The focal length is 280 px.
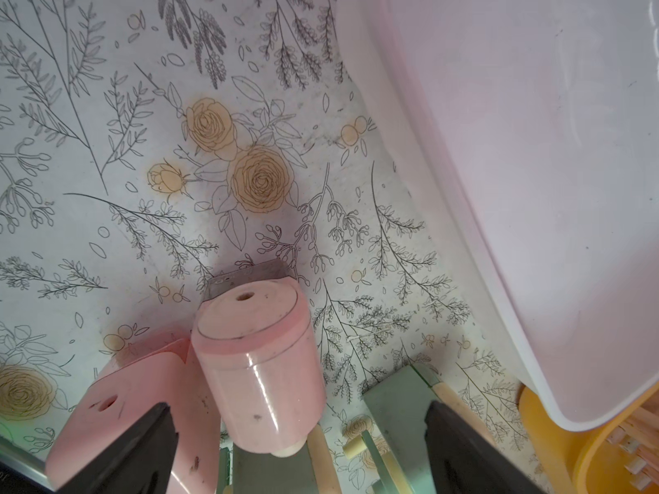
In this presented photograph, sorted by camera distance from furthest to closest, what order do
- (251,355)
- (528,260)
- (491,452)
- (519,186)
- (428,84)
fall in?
(528,260), (519,186), (428,84), (251,355), (491,452)

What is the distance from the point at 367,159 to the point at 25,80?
195mm

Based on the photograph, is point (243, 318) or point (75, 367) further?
point (75, 367)

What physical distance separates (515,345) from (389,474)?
11.5cm

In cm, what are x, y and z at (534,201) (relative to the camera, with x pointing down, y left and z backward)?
(-3.6, -17.0, -25.0)

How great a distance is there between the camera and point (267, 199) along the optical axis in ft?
0.591

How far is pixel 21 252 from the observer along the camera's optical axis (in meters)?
0.141

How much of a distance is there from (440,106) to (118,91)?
0.202 m

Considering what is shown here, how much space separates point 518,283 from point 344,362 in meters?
0.173

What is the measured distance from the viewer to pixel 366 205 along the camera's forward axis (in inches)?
8.02

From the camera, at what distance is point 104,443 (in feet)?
0.341

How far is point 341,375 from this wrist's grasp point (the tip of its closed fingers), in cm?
14.6

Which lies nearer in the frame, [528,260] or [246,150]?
[246,150]

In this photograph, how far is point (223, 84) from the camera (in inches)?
6.22

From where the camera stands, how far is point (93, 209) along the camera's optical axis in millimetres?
149

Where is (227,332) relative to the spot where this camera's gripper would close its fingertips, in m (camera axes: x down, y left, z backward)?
(-0.020, 0.033, -0.016)

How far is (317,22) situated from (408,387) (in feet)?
0.812

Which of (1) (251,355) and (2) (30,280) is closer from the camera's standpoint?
(1) (251,355)

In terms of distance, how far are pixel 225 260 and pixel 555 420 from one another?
0.256 metres

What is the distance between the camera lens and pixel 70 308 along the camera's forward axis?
0.509 ft

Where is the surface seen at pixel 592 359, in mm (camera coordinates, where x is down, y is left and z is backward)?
(91, -225, -258)

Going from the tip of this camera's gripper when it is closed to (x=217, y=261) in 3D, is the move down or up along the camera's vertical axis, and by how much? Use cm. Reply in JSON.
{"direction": "up", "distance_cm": 4.4}

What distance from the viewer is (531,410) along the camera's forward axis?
0.282 m

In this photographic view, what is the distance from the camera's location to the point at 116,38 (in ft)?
0.452

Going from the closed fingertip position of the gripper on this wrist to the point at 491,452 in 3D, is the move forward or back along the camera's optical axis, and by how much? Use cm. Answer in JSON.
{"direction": "back", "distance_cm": 2.1}

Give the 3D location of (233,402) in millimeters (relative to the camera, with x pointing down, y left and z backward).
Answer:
(61, 41, -110)

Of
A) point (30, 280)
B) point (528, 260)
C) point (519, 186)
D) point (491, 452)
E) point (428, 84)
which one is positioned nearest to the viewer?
point (491, 452)
